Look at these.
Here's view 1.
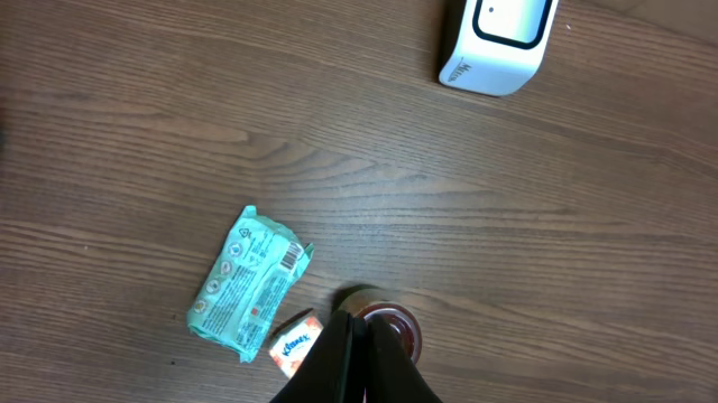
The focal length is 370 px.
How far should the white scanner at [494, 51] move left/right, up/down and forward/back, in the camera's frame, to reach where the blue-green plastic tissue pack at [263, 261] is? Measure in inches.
left by 8.5 inches, down by 7.7 inches, back by 0.3 inches
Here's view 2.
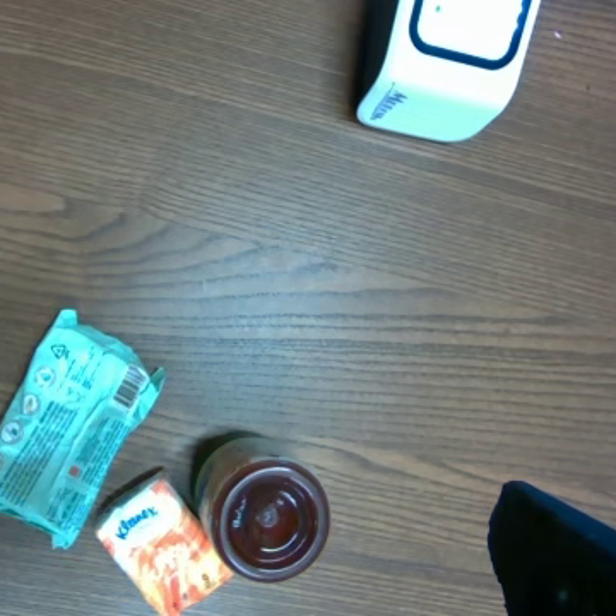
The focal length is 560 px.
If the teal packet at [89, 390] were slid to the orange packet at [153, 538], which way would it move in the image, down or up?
down
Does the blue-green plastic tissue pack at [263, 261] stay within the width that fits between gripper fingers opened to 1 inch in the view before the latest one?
no
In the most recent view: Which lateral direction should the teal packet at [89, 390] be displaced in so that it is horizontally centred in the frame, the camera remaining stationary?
right
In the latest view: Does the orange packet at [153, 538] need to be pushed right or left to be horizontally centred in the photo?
right
